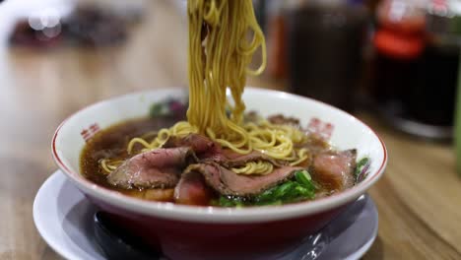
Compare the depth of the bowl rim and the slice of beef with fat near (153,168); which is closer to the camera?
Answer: The bowl rim.
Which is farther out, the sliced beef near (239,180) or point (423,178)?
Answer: Point (423,178).
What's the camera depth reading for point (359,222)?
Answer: 52.9 cm.
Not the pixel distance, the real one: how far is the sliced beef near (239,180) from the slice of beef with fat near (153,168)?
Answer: 5.8 cm.
